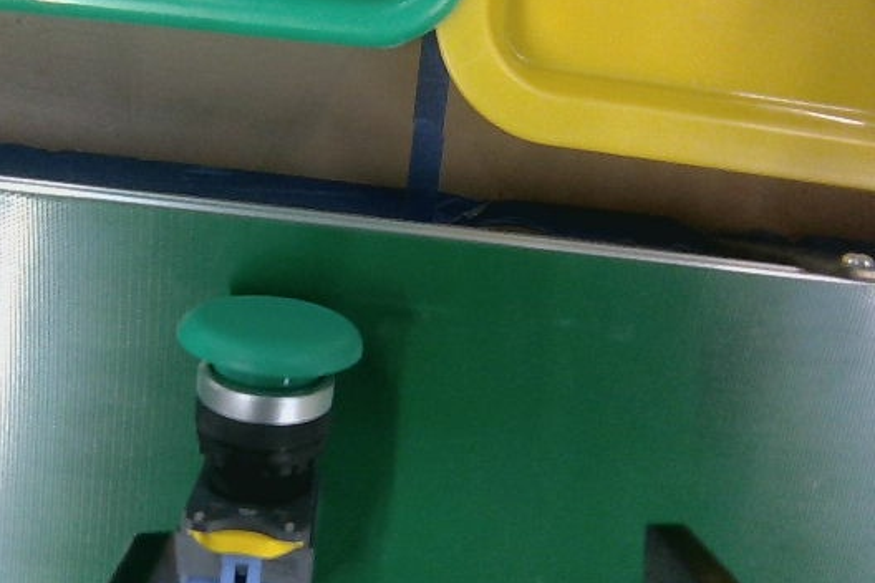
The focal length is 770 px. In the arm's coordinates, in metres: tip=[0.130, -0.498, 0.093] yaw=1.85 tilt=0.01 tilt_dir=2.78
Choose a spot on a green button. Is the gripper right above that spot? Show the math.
Green button: pixel (267, 360)
Where the gripper would land: (395, 493)
Error right in the image ≈ -0.027 m
Error up in the image ≈ 0.040 m
Image right, in the arm's axes = (cos(yaw), sin(yaw)) = (cos(1.85), sin(1.85)) = (-0.276, 0.961)
Image up, in the arm's axes = (-sin(yaw), cos(yaw)) = (-0.961, -0.276)
Move = error right × image right + error up × image up = -0.027 × (-0.276, 0.961) + 0.040 × (-0.961, -0.276) = (-0.031, -0.037) m
Target = tip + move = (0.130, -0.498) + (-0.031, -0.037) = (0.099, -0.535) m
Length of the move = √((-0.031)² + (-0.037)²) = 0.048 m
Lined up (within 0.02 m)? 0.048 ≥ 0.02, so no
